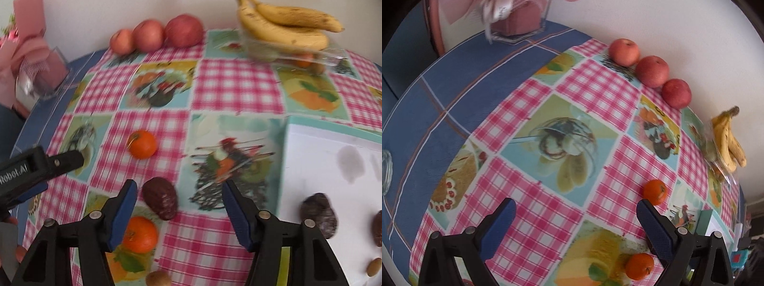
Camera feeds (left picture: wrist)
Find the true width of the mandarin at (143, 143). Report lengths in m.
0.034 meters.

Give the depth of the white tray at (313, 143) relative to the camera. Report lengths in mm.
142 millimeters.

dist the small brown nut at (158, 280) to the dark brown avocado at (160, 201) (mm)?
80 millimeters.

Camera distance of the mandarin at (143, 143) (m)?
0.175 meters.

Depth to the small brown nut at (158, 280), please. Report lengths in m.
0.111 meters.

